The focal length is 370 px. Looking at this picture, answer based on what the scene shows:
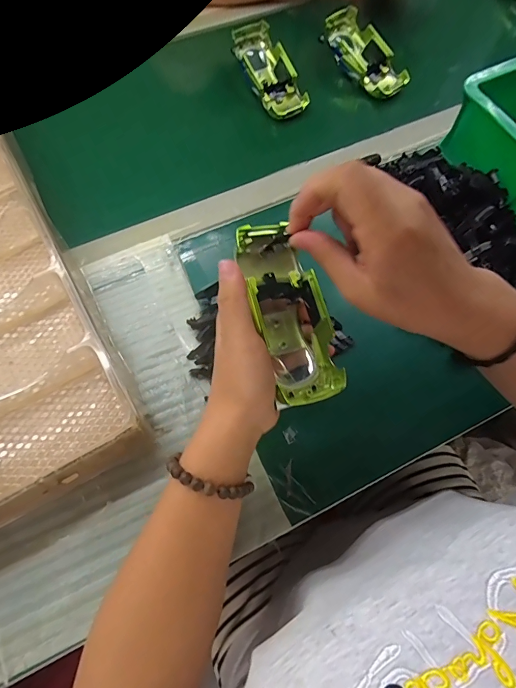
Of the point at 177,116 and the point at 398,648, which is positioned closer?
the point at 398,648

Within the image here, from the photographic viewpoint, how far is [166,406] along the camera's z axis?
1.080 feet

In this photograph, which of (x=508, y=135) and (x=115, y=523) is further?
(x=508, y=135)

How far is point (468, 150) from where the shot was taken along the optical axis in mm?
406

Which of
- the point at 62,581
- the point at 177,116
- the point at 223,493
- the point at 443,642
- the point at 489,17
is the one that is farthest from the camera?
the point at 177,116

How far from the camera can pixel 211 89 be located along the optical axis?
703mm

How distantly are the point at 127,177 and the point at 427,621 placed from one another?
0.869 m

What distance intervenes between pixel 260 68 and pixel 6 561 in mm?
606

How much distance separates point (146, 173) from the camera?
0.799 meters

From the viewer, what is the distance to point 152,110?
73.7 cm

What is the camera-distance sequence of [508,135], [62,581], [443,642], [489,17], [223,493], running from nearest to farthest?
[443,642], [223,493], [62,581], [508,135], [489,17]

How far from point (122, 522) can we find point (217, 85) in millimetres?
744

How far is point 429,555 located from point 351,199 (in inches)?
8.24

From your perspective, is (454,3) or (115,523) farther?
(454,3)

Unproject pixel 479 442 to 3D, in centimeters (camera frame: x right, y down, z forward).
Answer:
(38.4, 17.1, 64.4)

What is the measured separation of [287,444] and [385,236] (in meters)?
0.201

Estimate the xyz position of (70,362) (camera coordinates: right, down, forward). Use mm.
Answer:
(-169, 16, 336)

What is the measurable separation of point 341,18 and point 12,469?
654mm

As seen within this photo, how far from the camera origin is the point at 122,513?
30.0 cm

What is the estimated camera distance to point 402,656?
0.577ft

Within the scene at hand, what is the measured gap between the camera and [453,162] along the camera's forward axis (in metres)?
0.435

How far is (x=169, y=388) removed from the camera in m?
0.337

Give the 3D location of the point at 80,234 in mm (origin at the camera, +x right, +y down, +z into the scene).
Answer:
(-386, -239, 808)
